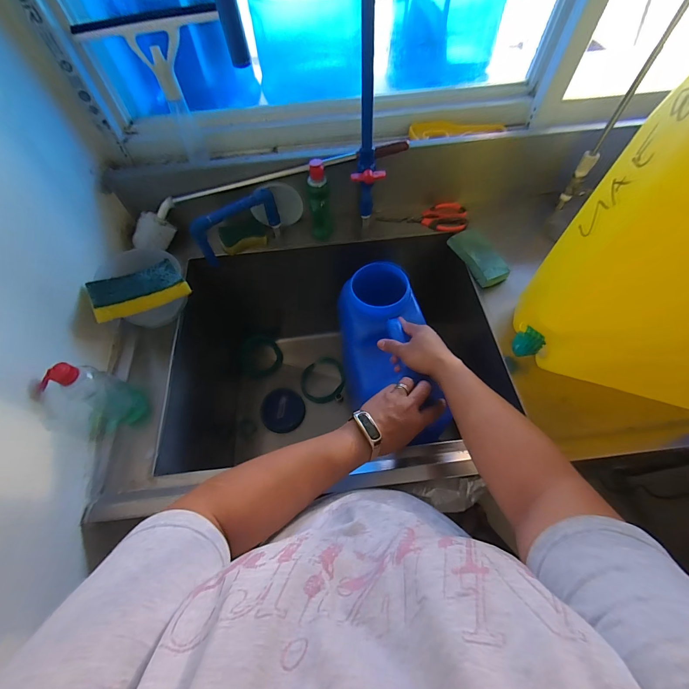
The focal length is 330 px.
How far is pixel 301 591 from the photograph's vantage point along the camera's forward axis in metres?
0.207

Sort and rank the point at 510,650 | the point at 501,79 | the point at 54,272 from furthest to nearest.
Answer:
the point at 501,79 > the point at 54,272 > the point at 510,650

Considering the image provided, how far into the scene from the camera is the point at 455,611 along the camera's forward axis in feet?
0.605

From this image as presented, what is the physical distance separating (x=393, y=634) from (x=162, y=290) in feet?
1.854

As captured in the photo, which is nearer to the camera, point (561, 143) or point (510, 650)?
point (510, 650)

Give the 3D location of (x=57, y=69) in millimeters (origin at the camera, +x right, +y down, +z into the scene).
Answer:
(-475, -455, 547)

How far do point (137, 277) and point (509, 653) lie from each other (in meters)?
0.677

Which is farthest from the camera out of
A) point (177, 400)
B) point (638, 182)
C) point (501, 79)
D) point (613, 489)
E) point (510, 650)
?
point (501, 79)

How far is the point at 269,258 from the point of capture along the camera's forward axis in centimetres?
89.4

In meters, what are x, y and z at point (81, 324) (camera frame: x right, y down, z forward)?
(-0.435, -0.033, 0.547)

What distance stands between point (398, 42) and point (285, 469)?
3.077 ft

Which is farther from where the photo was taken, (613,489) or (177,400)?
(613,489)

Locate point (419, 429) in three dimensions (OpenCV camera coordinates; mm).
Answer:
(105, 119, 464)

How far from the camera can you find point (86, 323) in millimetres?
557

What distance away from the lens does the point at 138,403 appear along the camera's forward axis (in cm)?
54.9

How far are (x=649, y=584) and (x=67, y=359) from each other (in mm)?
689

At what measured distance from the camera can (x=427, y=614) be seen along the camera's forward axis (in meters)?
0.189

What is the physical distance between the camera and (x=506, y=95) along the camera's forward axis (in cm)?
72.1

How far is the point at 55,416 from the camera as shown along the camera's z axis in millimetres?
444

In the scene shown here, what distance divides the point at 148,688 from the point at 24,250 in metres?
0.552

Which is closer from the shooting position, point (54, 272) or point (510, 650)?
point (510, 650)

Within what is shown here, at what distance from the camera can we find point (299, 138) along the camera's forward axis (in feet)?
2.336

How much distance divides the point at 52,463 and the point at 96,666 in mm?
382
